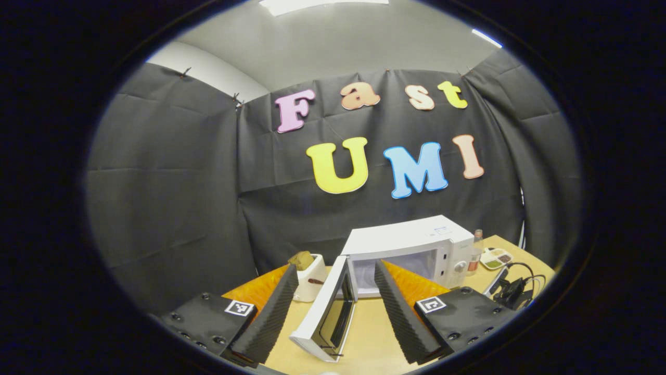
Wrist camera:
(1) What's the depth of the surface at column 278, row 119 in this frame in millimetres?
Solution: 999 mm
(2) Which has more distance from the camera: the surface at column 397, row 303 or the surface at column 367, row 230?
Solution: the surface at column 367, row 230
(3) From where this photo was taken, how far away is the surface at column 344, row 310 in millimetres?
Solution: 436 mm
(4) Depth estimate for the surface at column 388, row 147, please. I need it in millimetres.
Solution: 879 mm
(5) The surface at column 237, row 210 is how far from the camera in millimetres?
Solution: 890 mm
